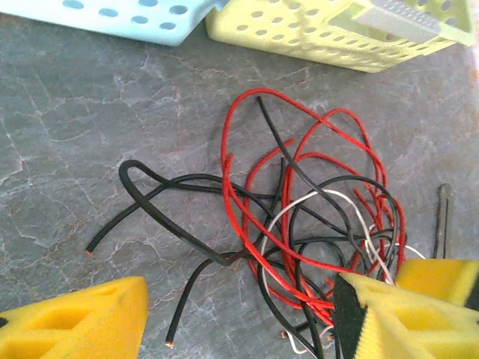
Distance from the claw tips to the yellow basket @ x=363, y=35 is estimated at 197 mm.
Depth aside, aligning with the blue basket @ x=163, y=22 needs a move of 40 mm to the left and 80 mm up.
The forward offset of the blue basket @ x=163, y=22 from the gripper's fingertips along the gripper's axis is 101 mm.
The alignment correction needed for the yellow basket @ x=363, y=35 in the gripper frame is 86 mm to the right and 74 mm up.
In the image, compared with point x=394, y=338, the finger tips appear higher.
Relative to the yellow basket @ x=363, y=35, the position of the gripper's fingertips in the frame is lower.
